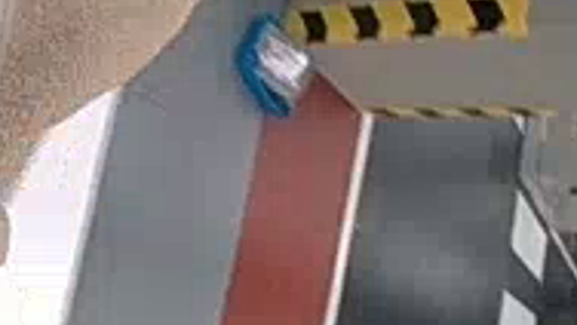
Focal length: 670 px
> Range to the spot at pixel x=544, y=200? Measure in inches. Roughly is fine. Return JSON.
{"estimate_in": 307}
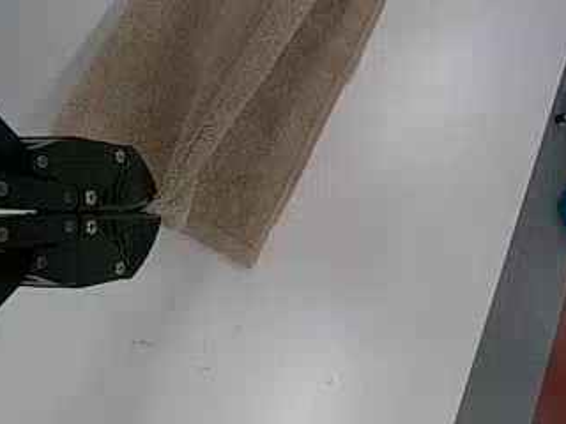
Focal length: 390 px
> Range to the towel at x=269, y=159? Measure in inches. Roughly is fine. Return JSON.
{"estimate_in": 12}
